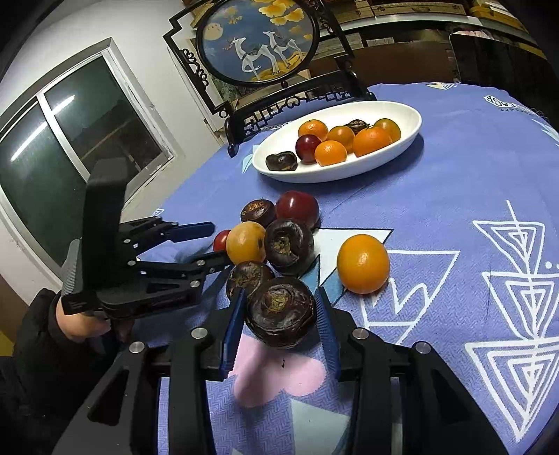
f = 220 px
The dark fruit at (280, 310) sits 4 inches from the camera.
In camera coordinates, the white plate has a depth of 12 inches.
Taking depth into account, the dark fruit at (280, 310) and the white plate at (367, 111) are 14 inches apart.
